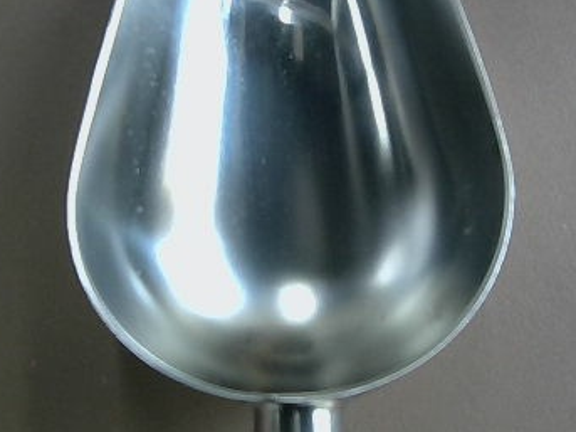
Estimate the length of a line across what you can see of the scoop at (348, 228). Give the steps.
True span: about 9.5 cm
Endpoints: (71, 242), (508, 220)
Apparent span = sqrt((508 - 71)^2 + (242 - 220)^2) = 438 px
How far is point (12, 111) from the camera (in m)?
0.221
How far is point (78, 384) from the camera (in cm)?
20.5
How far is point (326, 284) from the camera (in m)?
0.181
